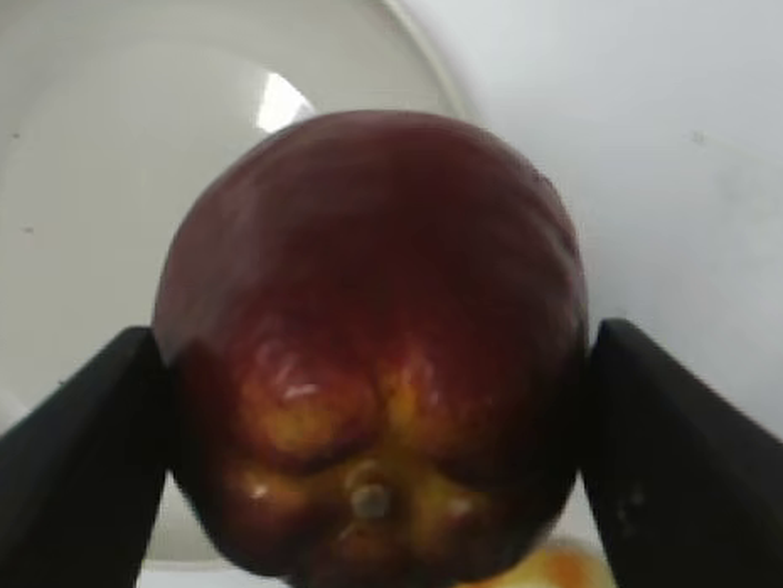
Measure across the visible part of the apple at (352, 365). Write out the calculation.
Actual size ≈ 5.7 cm
Endpoints: (176, 392), (587, 331)
Size in pixels = √((587 − 176)² + (392 − 331)²) = 416 px
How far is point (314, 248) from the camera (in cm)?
10.5
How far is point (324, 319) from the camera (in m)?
0.098
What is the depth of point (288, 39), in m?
0.244
